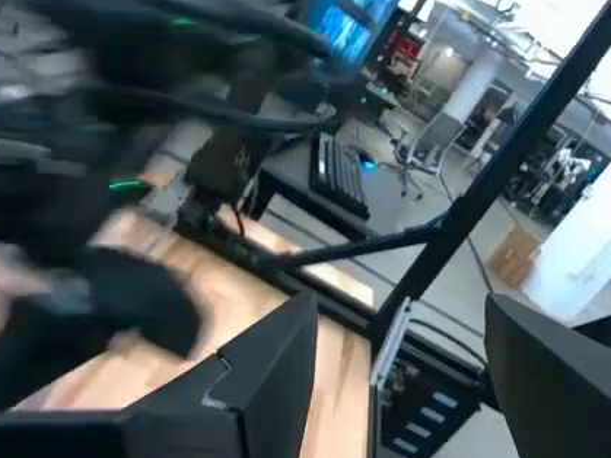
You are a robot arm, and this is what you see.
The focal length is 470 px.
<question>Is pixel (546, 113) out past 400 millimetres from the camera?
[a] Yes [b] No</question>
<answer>[a] Yes</answer>
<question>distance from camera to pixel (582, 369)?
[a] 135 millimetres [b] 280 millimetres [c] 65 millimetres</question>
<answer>[c] 65 millimetres</answer>
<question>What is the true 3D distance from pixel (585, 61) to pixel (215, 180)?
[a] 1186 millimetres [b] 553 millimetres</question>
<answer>[b] 553 millimetres</answer>
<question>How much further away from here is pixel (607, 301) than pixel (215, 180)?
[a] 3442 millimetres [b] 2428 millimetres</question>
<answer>[a] 3442 millimetres</answer>
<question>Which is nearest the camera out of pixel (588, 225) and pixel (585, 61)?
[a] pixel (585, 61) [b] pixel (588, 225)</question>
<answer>[a] pixel (585, 61)</answer>
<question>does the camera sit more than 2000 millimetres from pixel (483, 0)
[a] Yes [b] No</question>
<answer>[a] Yes</answer>
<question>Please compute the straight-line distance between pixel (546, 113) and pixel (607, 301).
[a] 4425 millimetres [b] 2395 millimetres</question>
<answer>[a] 4425 millimetres</answer>
